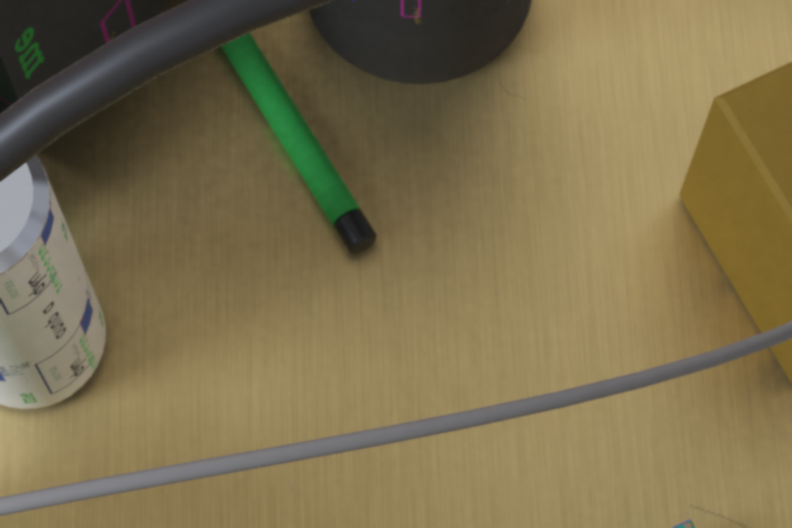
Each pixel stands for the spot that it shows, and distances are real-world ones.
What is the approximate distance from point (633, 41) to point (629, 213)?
0.230ft

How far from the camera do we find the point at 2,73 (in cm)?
67.0

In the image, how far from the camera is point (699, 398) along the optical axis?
0.70 m

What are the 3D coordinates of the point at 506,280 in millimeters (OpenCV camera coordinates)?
(40, 6, 712)

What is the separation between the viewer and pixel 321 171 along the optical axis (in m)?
0.71

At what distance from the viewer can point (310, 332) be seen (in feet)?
2.31

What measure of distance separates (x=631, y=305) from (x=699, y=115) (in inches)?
3.17

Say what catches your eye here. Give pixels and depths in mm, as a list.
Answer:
- marker [300,143]: 717 mm

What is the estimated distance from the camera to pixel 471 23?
27.60 inches

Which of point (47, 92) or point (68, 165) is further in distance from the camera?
point (68, 165)

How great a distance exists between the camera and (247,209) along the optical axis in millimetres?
721

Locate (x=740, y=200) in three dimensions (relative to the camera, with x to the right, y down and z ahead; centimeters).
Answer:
(11.6, -2.2, 66.3)

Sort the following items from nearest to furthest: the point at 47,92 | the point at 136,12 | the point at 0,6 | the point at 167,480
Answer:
the point at 47,92 → the point at 167,480 → the point at 0,6 → the point at 136,12

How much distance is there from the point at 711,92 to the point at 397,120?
118 mm

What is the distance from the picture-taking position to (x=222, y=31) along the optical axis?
1.218ft

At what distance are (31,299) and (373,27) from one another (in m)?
0.17

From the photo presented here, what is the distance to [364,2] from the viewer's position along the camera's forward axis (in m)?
0.69

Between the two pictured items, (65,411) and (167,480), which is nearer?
(167,480)
